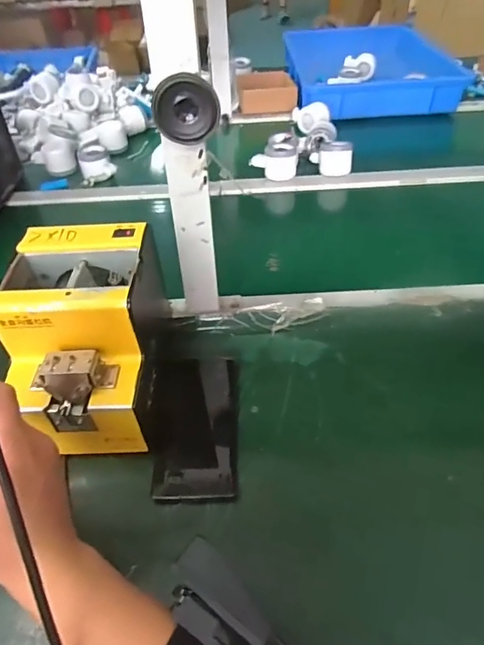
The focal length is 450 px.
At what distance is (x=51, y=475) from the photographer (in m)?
0.301

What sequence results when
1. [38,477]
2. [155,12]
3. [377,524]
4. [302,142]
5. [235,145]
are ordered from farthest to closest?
[235,145] > [302,142] > [377,524] > [155,12] > [38,477]

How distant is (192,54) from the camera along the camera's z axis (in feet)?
1.201

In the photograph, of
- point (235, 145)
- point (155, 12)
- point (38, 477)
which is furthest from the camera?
point (235, 145)

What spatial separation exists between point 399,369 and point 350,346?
0.195 ft

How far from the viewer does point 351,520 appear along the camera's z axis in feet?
1.311

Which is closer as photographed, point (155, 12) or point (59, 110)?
point (155, 12)

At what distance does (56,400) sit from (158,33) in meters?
0.316

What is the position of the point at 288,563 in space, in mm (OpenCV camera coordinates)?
(39, 203, 377)

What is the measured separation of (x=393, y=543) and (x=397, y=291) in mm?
303

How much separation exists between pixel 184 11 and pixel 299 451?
1.268ft

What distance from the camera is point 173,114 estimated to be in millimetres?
374

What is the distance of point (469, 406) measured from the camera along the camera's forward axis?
447 mm

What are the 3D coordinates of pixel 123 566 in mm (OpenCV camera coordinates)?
(-95, 196, 358)

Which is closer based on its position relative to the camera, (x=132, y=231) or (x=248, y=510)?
(x=248, y=510)

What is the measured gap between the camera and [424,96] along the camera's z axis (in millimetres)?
1004

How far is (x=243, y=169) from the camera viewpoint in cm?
118.7

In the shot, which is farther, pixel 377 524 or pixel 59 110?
pixel 59 110

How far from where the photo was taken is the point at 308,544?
388mm

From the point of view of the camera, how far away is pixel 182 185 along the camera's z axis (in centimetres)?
44.3

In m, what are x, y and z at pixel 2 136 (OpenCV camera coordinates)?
(-0.447, -0.348, 0.834)

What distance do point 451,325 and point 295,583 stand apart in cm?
32.7

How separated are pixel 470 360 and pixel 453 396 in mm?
60
